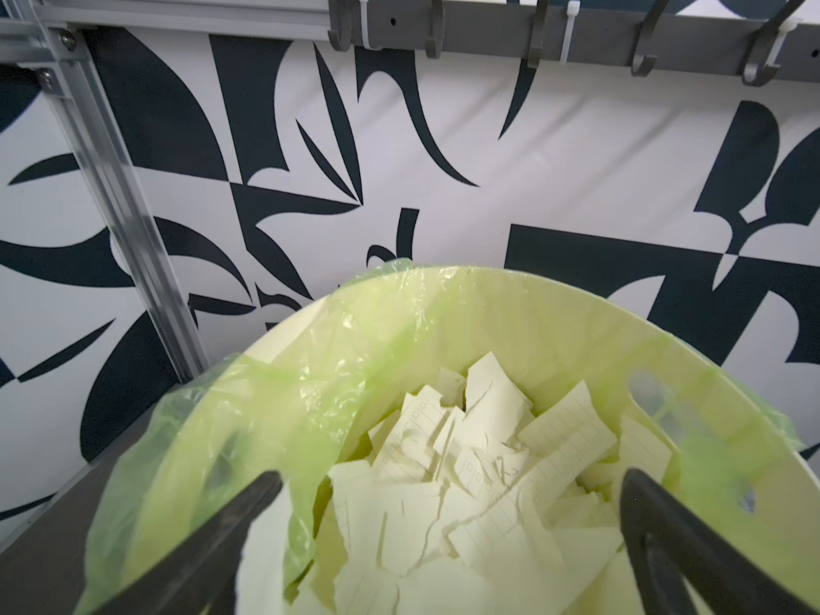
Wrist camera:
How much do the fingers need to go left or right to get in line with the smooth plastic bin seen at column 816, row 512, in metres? Roughly 0.146 metres to the right.
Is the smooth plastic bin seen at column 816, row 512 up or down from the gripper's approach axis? Go down.
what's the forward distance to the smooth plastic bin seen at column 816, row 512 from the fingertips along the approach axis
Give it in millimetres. Looks like 22 millimetres.
